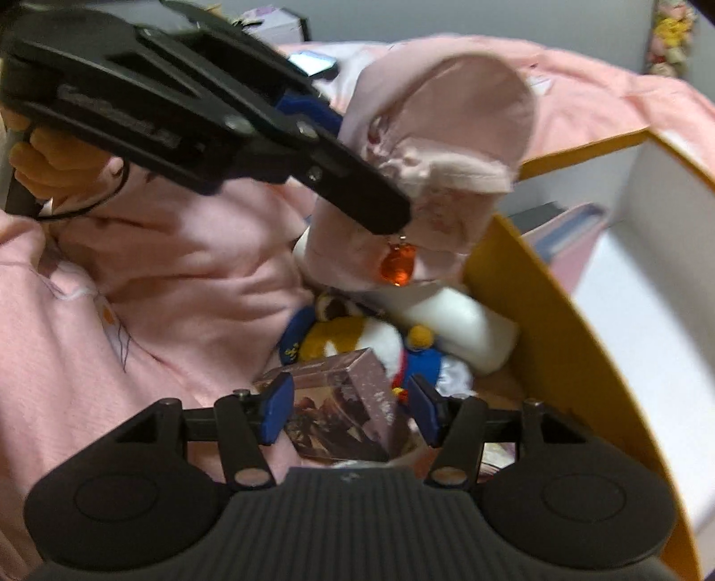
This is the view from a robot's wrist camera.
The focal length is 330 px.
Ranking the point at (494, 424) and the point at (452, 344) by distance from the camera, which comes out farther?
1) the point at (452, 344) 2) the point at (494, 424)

1

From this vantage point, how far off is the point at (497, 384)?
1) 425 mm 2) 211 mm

2

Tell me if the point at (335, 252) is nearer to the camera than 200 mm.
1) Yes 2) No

1

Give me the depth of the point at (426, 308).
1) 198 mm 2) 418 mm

1

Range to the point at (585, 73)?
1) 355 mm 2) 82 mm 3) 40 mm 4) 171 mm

1

